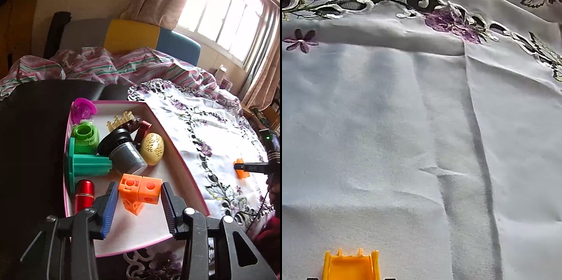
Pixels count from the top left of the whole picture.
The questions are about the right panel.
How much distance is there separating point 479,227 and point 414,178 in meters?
0.046

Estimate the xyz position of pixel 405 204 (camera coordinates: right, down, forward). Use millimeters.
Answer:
(-8, 34, 146)

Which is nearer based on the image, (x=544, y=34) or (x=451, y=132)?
(x=451, y=132)

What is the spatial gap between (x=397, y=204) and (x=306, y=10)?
0.684 feet

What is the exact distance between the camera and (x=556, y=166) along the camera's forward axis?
204mm

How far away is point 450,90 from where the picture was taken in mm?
212

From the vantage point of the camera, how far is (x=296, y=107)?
0.541ft

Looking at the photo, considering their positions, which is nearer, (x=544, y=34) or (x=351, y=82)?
(x=351, y=82)

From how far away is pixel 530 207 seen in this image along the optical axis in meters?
0.172

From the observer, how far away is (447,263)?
133mm

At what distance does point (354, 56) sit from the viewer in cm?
20.8

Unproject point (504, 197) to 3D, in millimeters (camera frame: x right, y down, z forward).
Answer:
(52, 33, 168)

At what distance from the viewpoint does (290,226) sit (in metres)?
0.120

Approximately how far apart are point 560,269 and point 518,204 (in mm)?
50

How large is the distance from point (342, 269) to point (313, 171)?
6.1cm

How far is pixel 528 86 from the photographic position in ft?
0.831
